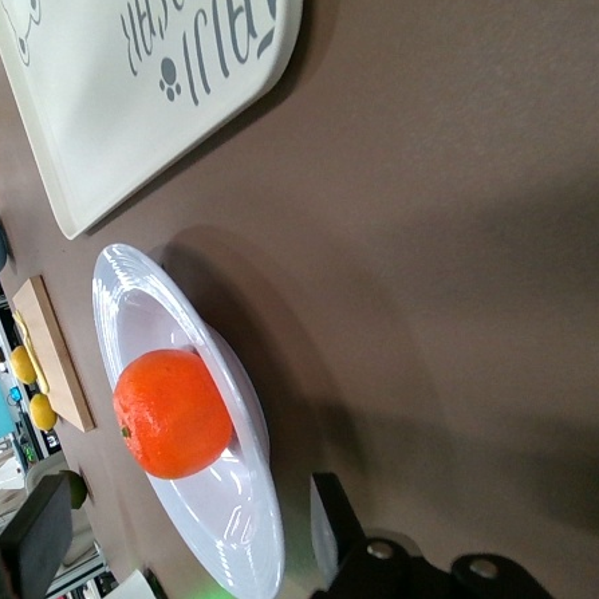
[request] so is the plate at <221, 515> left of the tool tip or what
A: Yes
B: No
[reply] B
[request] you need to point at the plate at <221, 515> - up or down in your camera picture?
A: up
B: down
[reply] B
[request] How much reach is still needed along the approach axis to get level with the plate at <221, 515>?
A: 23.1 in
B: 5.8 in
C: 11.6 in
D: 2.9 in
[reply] B
